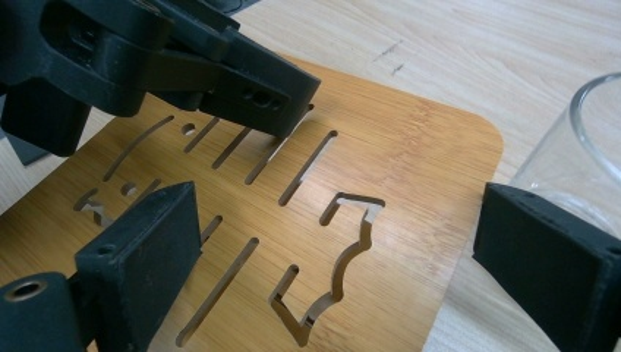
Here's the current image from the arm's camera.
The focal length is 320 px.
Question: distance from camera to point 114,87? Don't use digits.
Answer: six centimetres

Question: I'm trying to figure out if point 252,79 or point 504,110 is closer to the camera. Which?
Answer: point 252,79

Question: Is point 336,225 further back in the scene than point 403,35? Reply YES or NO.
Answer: NO

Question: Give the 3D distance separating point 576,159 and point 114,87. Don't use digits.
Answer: thirteen centimetres

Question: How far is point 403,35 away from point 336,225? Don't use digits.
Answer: twenty-five centimetres

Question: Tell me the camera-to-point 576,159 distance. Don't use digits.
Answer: ten centimetres

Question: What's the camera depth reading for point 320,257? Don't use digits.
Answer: eight centimetres

